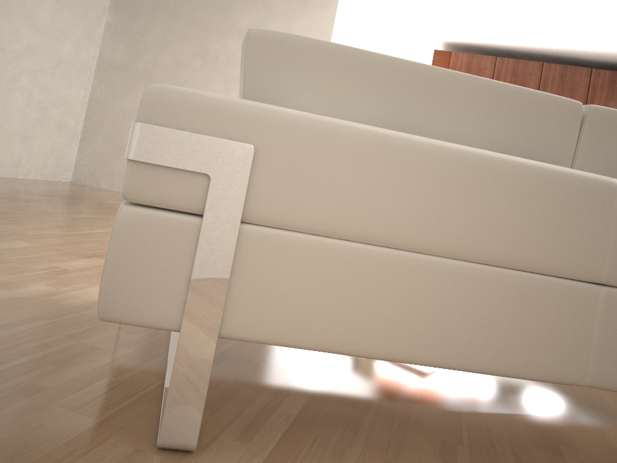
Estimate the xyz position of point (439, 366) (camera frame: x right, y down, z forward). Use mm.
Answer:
(228, 230, 1059)

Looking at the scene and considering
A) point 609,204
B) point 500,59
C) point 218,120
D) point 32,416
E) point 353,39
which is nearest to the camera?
point 218,120

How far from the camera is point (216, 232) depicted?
95 centimetres

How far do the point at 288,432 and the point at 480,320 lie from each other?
408 millimetres

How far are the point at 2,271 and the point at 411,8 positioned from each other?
6.13 m

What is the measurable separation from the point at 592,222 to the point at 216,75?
16.6 ft

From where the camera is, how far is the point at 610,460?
1.34m

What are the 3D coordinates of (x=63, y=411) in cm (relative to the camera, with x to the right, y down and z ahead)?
(-42, 30, 104)

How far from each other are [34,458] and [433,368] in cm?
116

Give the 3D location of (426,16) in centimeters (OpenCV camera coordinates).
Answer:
(150, -270, 701)

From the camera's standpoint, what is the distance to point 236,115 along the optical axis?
3.08ft

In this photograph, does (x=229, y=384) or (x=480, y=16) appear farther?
(x=480, y=16)

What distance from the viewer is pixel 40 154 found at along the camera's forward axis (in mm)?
5522

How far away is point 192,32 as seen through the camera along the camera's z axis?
18.7ft

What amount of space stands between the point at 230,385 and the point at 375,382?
406 mm

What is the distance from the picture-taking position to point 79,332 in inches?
57.4

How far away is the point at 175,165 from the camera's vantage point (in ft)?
3.02

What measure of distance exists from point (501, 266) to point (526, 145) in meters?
0.30

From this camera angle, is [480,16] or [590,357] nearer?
[590,357]

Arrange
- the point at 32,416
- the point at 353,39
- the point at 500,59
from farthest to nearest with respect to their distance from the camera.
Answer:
1. the point at 500,59
2. the point at 353,39
3. the point at 32,416

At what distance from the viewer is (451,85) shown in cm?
114

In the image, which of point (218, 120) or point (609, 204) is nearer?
point (218, 120)

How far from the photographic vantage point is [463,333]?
106cm
